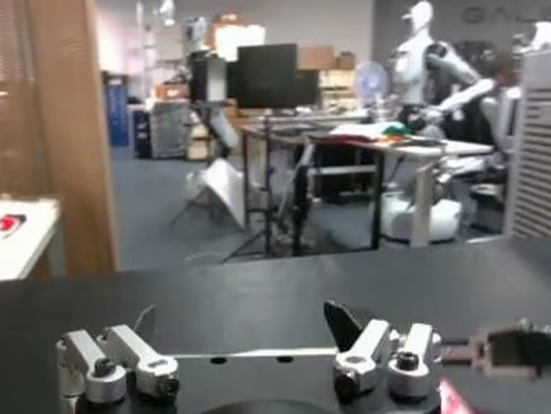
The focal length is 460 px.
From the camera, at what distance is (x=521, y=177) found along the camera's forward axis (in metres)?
1.645

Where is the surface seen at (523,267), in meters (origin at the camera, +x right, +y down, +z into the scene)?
(0.360, 0.088, 0.708)

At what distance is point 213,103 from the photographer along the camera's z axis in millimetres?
3078

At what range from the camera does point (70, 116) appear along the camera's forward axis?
1106 millimetres

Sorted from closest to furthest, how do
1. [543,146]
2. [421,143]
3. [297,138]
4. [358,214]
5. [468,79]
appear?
[543,146] < [421,143] < [297,138] < [468,79] < [358,214]

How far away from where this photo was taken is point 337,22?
22.711 ft

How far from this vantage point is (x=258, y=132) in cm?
277.6

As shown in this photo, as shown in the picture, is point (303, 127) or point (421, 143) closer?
point (421, 143)

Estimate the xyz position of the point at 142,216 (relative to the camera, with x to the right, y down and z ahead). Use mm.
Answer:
(-1110, 75, 3694)

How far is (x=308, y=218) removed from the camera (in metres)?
3.601

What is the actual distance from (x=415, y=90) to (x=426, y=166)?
50.04 inches

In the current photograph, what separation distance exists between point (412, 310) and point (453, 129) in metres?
2.652

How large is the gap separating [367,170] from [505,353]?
3866 millimetres

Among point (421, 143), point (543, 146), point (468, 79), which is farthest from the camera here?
point (468, 79)

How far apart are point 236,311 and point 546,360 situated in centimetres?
31.9

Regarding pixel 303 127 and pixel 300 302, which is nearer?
pixel 300 302

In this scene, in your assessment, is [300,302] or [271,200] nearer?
[300,302]

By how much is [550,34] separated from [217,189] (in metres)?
2.087

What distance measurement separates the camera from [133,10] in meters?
6.525

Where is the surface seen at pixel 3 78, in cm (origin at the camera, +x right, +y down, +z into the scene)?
(-74.9, -35.4, 117.5)

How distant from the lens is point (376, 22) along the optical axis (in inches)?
268.08

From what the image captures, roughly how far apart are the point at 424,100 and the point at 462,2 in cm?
448.5

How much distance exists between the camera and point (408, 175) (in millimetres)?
3675
